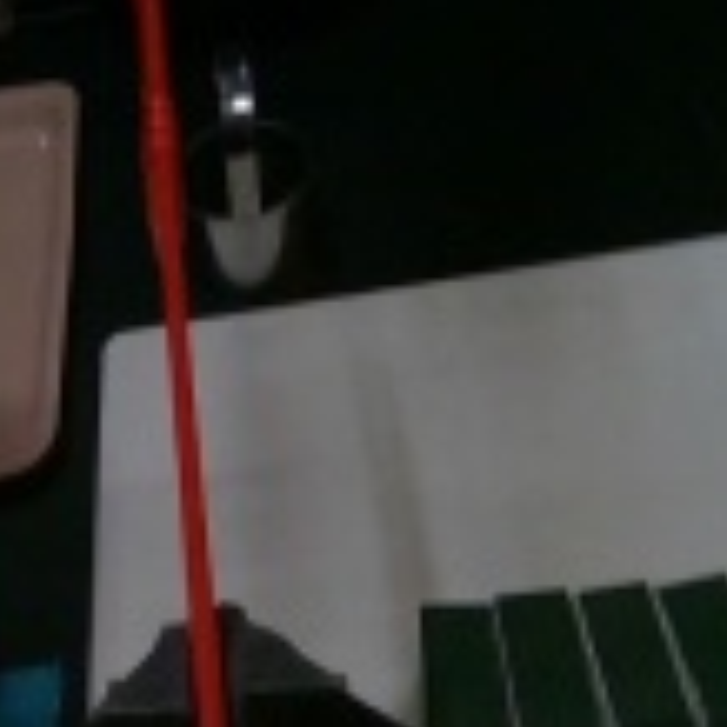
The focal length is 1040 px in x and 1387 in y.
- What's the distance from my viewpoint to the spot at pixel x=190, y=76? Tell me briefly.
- It's roughly 57.1 centimeters from the lens.
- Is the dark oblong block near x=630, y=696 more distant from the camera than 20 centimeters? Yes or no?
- yes
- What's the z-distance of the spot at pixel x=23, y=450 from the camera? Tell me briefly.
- Roughly 40.2 centimeters.
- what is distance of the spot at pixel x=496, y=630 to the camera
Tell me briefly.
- Close to 30.4 centimeters.
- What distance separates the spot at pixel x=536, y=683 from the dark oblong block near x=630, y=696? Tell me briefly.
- It comes to 2.4 centimeters.
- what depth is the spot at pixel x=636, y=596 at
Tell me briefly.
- Around 31.0 centimeters.
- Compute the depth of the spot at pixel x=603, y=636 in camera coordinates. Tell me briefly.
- 30.1 centimeters.
